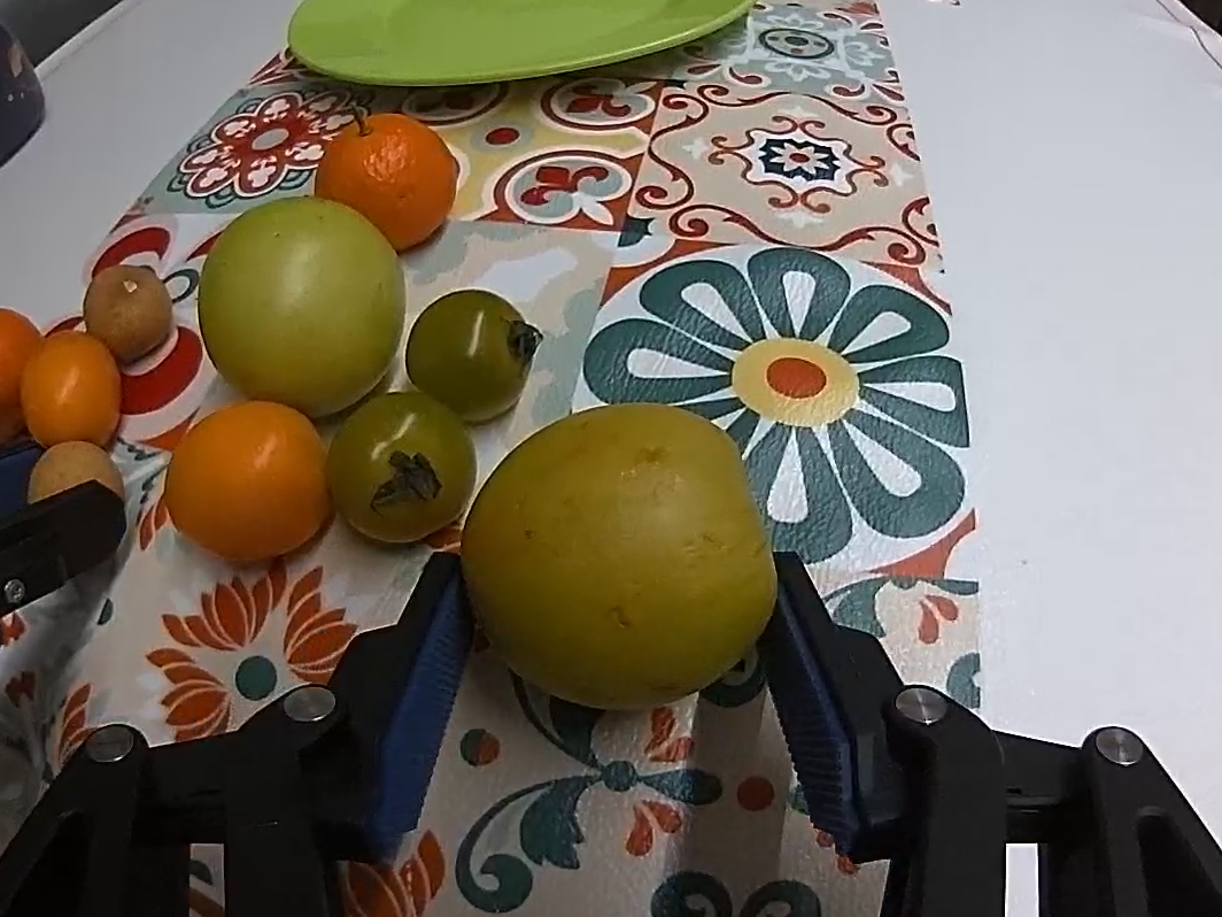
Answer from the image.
If the arms must not cross, with one working from the image's left and the other from its right, which object goes to the left arm, the big green fruit at (618, 570) or the tangerine at (383, 166)?
The tangerine
To move the tangerine at (383, 166) farther from the frame's centre, would a left or right pan of the camera help?
Right
